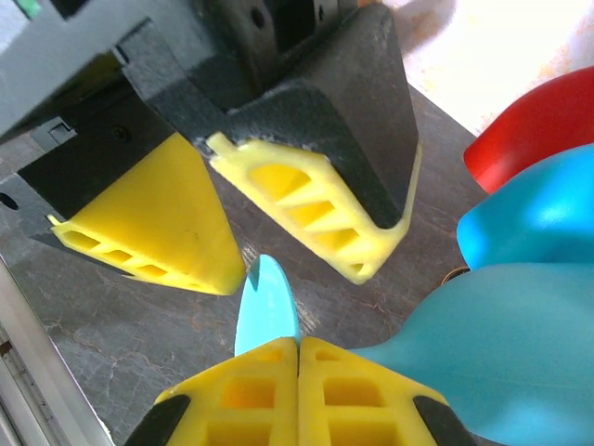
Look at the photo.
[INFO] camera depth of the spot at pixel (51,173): 9 centimetres
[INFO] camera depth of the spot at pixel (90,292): 28 centimetres
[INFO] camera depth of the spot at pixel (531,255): 20 centimetres
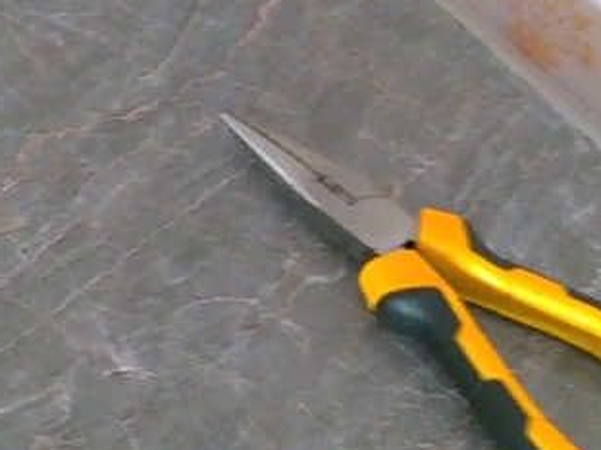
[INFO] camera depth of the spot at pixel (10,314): 20 centimetres
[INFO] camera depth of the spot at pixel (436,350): 20 centimetres
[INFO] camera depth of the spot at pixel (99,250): 21 centimetres
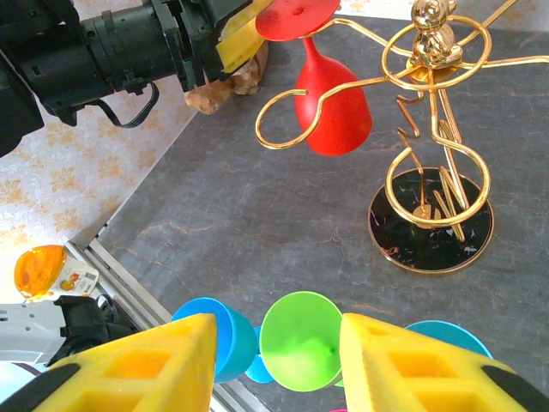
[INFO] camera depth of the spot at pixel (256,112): 70 centimetres
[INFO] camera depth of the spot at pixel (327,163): 57 centimetres
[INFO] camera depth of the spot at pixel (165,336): 8 centimetres
